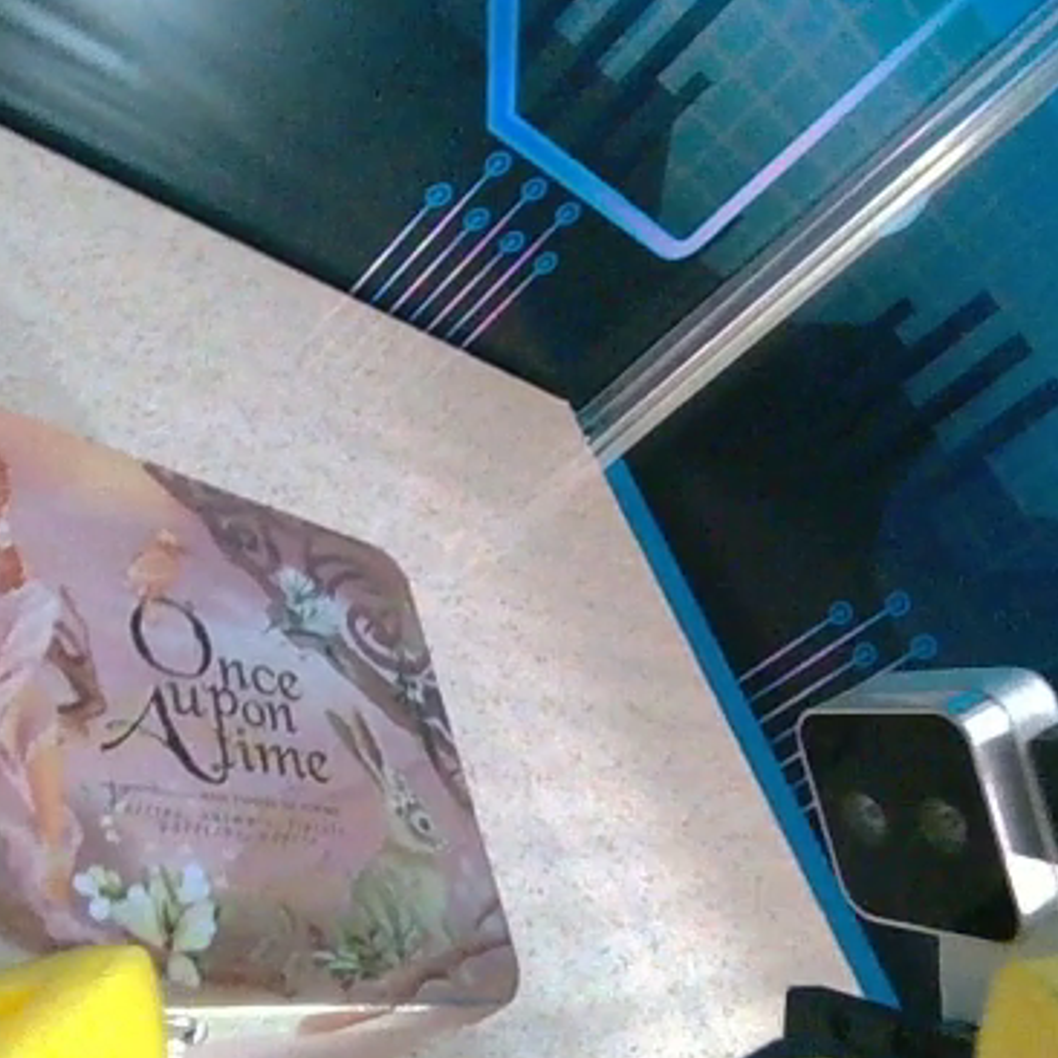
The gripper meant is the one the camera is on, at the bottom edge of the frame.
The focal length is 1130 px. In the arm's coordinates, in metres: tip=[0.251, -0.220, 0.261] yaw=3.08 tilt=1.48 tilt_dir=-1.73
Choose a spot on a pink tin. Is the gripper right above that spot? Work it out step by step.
Pink tin: at (39, 689)
Spot straight below the gripper: left of the picture
Error right in the picture ≈ -0.024 m (as if seen from straight overhead; perspective puts the point's pixel right of the landing spot)
Error up in the picture ≈ 0.156 m
Picture right, in the arm's axes = (cos(yaw), sin(yaw)) = (cos(3.08), sin(3.08)) = (-0.998, 0.062)
Picture up, in the arm's axes = (-sin(yaw), cos(yaw)) = (-0.062, -0.998)
Move = error right × picture right + error up × picture up = -0.024 × (-0.998, 0.062) + 0.156 × (-0.062, -0.998) = (0.014, -0.157) m
Target = tip + move = (0.251, -0.220) + (0.014, -0.157) = (0.265, -0.377) m
Length of the move = √(0.014² + (-0.157)²) = 0.158 m
Lined up (within 0.02 m)? 0.158 ≥ 0.02, so no
